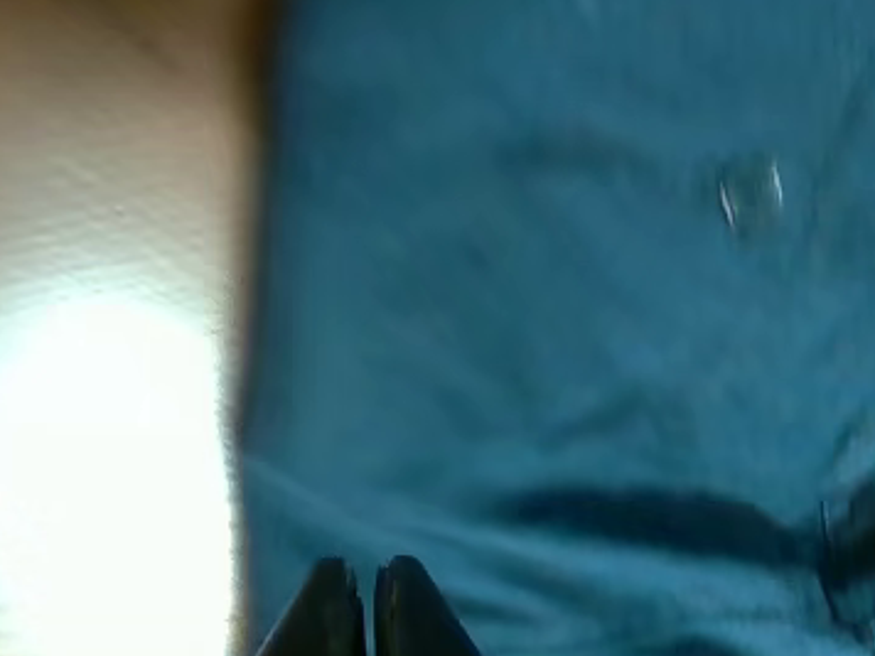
(1) Which way to the navy fabric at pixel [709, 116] from the tool tip, left or right?
Solution: right
(2) Along the tool's up/down axis, how far is the navy fabric from the gripper's pointing line? Measure in centimeters. Number only. Positive means down.
Solution: -2.8
(3) How far is the navy fabric from me, looking through this camera? Measure in centimeters. Number only.
Solution: 20.4
